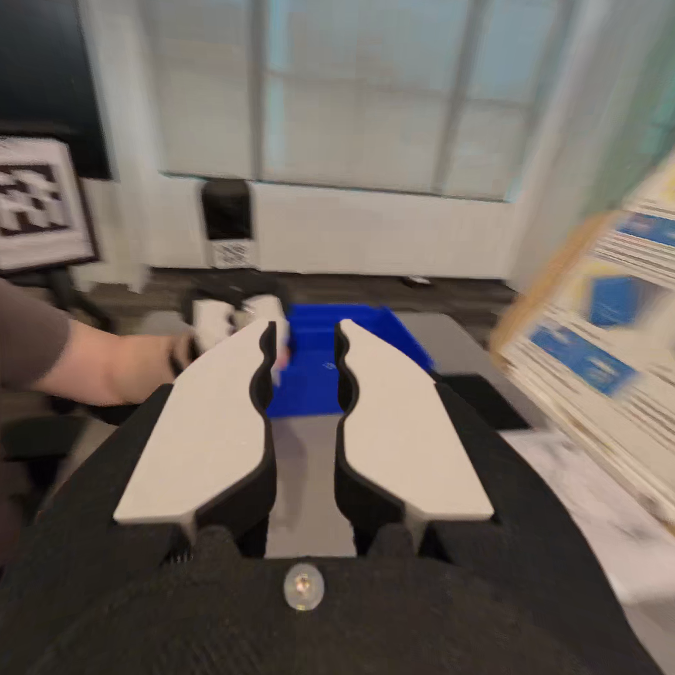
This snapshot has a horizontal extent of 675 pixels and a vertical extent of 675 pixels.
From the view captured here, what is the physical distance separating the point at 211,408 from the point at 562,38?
390.7 centimetres

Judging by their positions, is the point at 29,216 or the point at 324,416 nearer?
the point at 324,416

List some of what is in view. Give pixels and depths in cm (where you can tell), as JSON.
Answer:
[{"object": "blue bin", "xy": [311, 368]}, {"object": "printed board", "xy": [638, 308], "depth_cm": 39.3}]

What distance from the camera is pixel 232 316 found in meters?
0.272

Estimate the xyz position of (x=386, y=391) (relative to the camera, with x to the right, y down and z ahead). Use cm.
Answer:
(1.2, 1.4, 9.3)

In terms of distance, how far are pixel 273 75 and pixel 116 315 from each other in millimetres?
1987

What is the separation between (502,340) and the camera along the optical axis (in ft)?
1.714

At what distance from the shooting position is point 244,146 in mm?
2631

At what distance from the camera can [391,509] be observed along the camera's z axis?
67 mm

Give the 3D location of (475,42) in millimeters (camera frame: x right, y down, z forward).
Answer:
(989, -2139, 2687)

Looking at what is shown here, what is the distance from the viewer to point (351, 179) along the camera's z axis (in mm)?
2939

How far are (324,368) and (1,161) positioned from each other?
2.667 ft

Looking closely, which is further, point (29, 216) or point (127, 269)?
point (127, 269)

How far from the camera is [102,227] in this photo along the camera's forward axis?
7.852 ft

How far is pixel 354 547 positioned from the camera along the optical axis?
387 mm

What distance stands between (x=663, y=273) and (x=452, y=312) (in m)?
2.564

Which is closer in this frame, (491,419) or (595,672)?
(595,672)

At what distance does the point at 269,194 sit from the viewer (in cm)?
277.4
